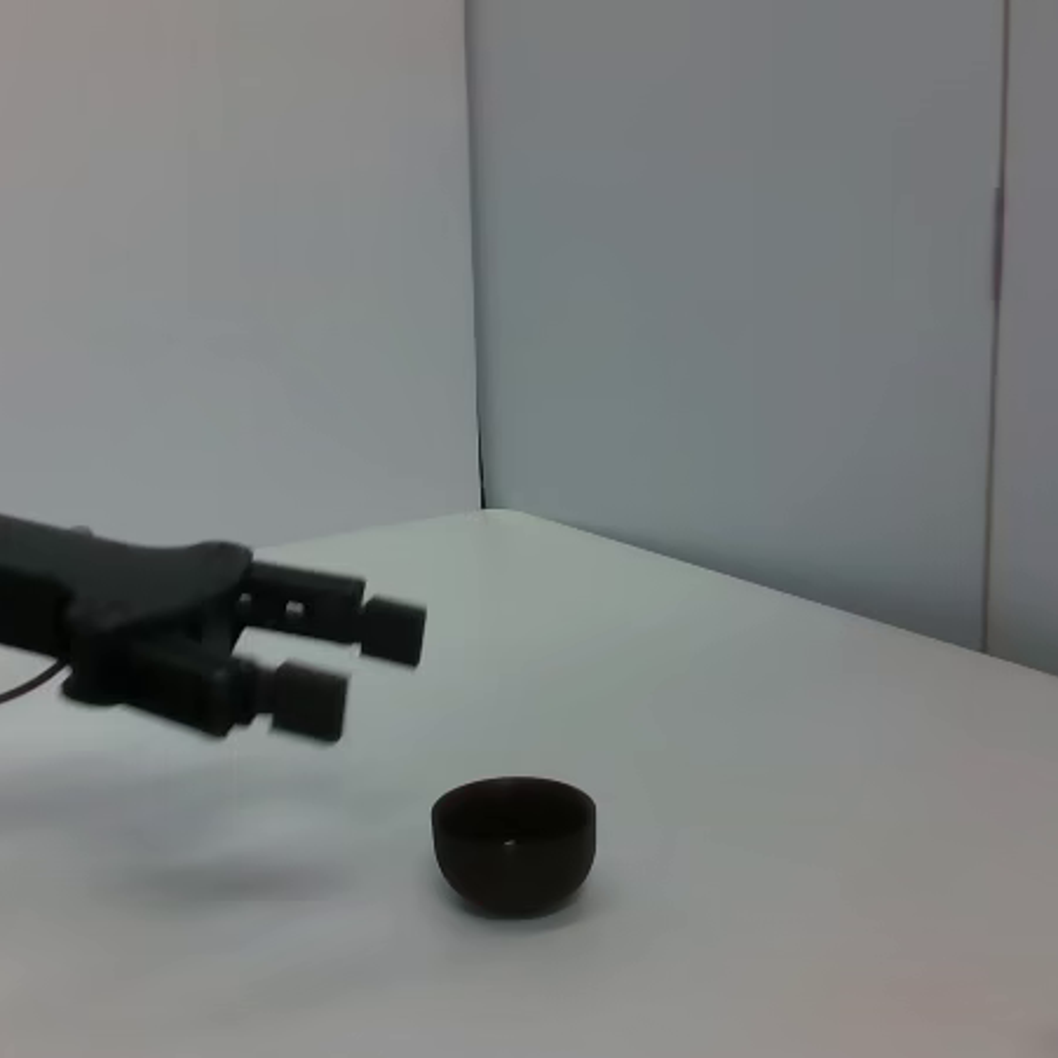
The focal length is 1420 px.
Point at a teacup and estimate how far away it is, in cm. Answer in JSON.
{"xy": [514, 841], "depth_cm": 45.4}
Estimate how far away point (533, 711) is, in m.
0.599
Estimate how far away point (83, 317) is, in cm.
81.9
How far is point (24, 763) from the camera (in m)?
0.576
